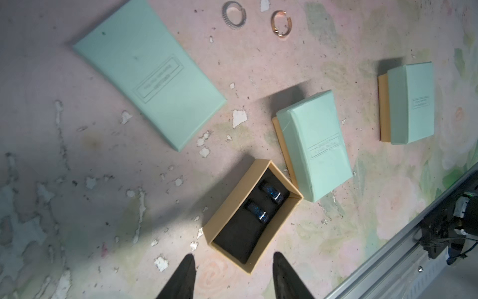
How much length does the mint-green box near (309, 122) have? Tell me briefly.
About 79 mm, I think.
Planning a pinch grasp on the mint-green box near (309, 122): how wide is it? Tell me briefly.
Approximately 50 mm.
